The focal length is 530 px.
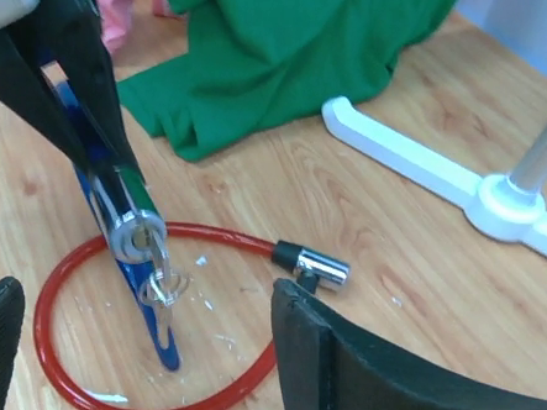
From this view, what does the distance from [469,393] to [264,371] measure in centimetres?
32.4

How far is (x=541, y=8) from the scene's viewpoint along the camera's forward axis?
2.195ft

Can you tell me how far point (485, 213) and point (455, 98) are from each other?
184 mm

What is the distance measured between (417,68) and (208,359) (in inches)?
17.16

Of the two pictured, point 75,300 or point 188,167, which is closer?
point 75,300

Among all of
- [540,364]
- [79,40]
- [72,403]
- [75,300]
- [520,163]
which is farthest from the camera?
[520,163]

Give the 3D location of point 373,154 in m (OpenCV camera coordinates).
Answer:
(0.093, -0.048, 0.546)

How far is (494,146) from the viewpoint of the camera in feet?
1.939

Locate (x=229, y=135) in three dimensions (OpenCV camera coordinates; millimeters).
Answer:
(-44, -66, 511)

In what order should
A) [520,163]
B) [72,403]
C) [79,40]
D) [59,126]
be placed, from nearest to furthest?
[79,40] → [59,126] → [72,403] → [520,163]

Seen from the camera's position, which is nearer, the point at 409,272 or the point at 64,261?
the point at 64,261

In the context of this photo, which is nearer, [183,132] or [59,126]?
[59,126]

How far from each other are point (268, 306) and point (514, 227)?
0.736ft

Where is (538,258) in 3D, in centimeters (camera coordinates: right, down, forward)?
(22.3, 4.7, 50.6)

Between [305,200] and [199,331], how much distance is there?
165 mm

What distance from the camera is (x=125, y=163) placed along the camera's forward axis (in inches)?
9.47

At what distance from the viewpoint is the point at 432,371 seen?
0.283ft

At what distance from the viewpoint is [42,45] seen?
0.665ft

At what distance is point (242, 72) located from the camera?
1.598 ft

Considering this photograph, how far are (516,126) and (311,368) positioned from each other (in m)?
0.575

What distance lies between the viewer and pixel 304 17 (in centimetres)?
49.0

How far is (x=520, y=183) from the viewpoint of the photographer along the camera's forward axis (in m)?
0.485

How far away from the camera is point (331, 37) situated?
0.556m
